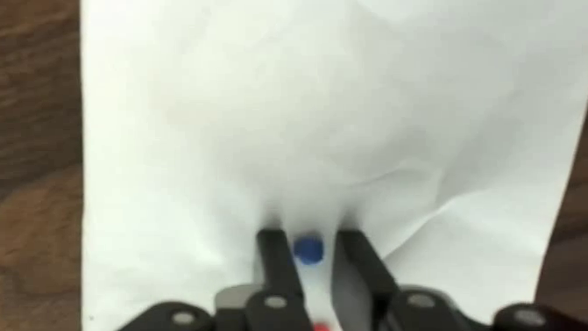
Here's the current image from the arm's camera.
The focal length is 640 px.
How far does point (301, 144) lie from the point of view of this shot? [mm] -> Roughly 163 millimeters.
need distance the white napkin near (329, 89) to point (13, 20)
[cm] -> Roughly 7.7 centimeters.
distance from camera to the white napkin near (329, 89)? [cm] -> Roughly 16.0 centimeters.
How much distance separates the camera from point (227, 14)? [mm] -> Roughly 152 millimeters.
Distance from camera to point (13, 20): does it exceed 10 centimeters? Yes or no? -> Yes.
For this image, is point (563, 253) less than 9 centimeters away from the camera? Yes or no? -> No.
